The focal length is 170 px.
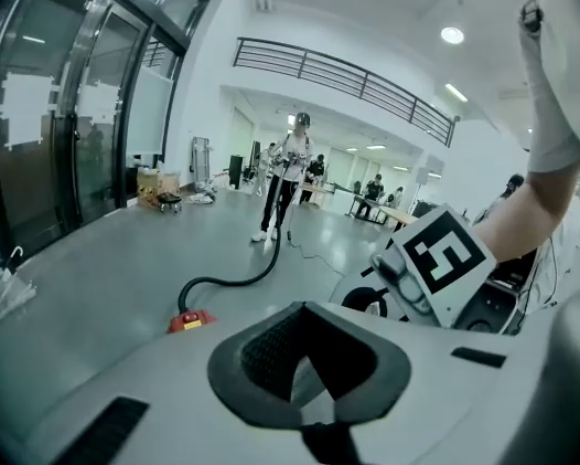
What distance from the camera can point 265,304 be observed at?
1217 mm

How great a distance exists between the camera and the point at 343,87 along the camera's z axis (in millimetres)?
2972

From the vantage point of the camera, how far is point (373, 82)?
2864mm

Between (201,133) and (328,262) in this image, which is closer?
(328,262)

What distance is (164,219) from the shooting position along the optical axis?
6.215 feet

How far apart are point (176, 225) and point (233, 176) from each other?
3355mm

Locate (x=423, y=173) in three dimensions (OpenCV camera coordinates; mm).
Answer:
(3286, -1420, 3219)

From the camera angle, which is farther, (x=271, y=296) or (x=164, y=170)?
(x=164, y=170)

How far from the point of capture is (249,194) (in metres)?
3.964

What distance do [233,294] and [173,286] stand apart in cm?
45.9

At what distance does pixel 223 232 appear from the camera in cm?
201.5

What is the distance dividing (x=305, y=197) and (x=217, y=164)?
2.779 m

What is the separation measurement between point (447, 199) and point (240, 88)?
6.108 meters

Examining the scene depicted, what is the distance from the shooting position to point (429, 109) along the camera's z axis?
10.085ft

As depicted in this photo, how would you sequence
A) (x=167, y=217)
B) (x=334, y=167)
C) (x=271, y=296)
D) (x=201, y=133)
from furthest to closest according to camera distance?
(x=334, y=167), (x=201, y=133), (x=167, y=217), (x=271, y=296)

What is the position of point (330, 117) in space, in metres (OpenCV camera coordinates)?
(1.020, -3.000, 3.701)

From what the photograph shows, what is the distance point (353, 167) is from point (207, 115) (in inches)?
254.70

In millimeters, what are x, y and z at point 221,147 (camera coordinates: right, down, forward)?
(-1982, -2381, 4222)

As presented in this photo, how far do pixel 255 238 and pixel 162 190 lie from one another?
61.96 inches

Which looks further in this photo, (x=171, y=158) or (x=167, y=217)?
(x=171, y=158)

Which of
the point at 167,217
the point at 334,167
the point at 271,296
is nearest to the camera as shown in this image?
the point at 271,296

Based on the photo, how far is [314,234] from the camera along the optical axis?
2677mm

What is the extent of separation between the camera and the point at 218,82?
2698 mm
